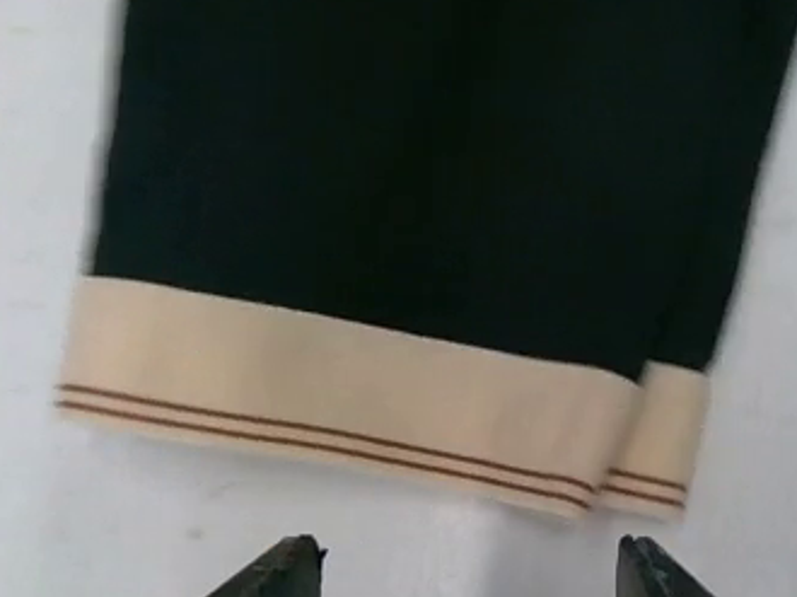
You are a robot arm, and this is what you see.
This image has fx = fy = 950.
* **fingertip approach distance the beige waistband near (365, 402):** 67 millimetres
